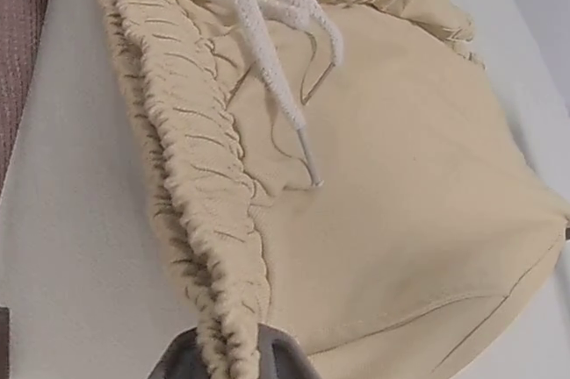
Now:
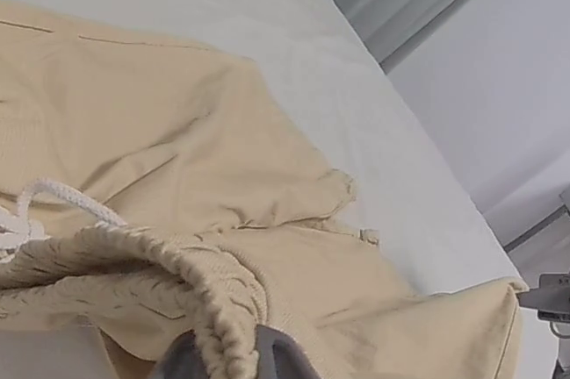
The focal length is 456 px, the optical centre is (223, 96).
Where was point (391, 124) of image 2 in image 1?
[498, 3]
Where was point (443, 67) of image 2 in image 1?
out of view
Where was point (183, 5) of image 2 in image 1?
out of view
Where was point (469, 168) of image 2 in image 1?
[559, 83]
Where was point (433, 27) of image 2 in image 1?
out of view
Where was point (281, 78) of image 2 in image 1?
out of view
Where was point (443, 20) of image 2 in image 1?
out of view
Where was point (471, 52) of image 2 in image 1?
out of view
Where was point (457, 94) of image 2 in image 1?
[558, 4]
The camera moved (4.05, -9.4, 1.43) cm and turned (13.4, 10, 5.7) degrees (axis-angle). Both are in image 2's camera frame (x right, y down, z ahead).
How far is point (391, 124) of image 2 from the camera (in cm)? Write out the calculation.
Same point in image 1: (498, 3)
Lens distortion: too large to triangulate
Estimated depth ~ 100.0 cm
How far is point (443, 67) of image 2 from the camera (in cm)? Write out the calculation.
Same point in image 1: out of view, so can't triangulate
Estimated depth ~ 215.3 cm
